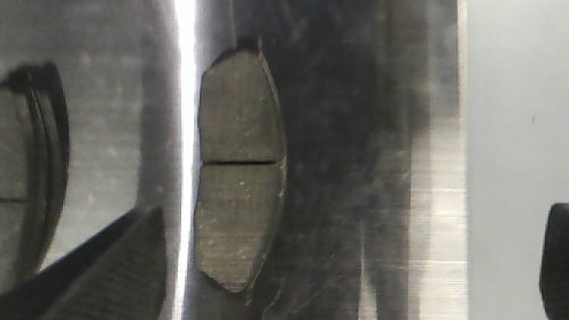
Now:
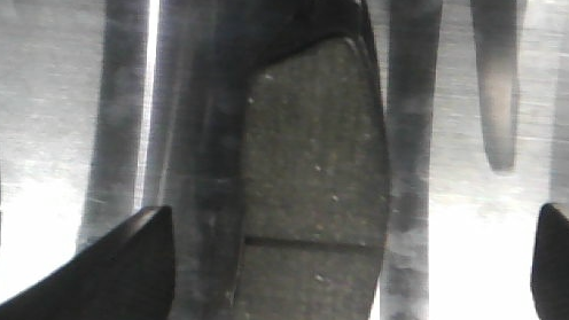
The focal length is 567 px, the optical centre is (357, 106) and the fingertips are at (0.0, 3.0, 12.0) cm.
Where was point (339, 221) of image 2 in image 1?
[250, 147]
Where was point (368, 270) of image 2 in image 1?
[268, 176]
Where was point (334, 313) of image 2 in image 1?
[251, 205]
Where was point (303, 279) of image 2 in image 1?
[233, 184]
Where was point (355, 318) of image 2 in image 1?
[263, 207]
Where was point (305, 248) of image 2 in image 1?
[233, 165]
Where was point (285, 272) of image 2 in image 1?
[222, 181]
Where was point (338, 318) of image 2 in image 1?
[254, 207]
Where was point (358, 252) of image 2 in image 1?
[262, 165]
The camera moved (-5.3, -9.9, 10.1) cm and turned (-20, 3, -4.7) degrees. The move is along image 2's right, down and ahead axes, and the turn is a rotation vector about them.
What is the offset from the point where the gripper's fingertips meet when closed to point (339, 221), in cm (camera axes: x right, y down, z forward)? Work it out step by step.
Same point in image 1: (250, 147)
Lens distortion: small
With the camera's turn undone = (250, 147) rotated by (20, -3, 4.7) degrees = (219, -67)
Parallax in y = -67 - 221 = -288 px
Pixels from centre = -67 - 106 = -173 px
Depth = (focal length * move down - pixels from centre * move ahead) / parallax = (567 * (-9.9) - (-173) * 10.1) / (-288) = (-5613.3 - (-1747.3)) / (-288) = -3866 / (-288) = 13.4 cm
Right of the camera = (x - centre x) * depth / focal length = (339 - 357) * 13.4 / 567 = -0.4 cm
Down from the camera = (y - centre y) * depth / focal length = (221 - 106) * 13.4 / 567 = 2.7 cm
Offset = (right, down, depth) - fingertips = (-0.4, 2.7, 13.4) - (0.0, 3.0, 12.0) = (-0.4, -0.3, 1.4) cm
If I closed now, would that point be between the fingertips? maybe
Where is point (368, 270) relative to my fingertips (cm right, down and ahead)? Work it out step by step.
Same point in image 1: (268, 176)
Lens distortion: small
With the camera's turn undone = (268, 176) rotated by (20, -3, 4.7) degrees = (238, -34)
Parallax in y = -34 - 270 = -304 px
Pixels from centre = -34 - 106 = -140 px
Depth = (focal length * move down - pixels from centre * move ahead) / parallax = (567 * (-9.9) - (-140) * 10.1) / (-304) = (-5613.3 - (-1414)) / (-304) = -4199.3 / (-304) = 13.8 cm
Right of the camera = (x - centre x) * depth / focal length = (368 - 357) * 13.8 / 567 = 0.3 cm
Down from the camera = (y - centre y) * depth / focal length = (270 - 106) * 13.8 / 567 = 4.0 cm
Offset = (right, down, depth) - fingertips = (0.3, 4.0, 13.8) - (0.0, 3.0, 12.0) = (0.3, 1.0, 1.8) cm
If I closed now, would that point be between the fingertips? maybe
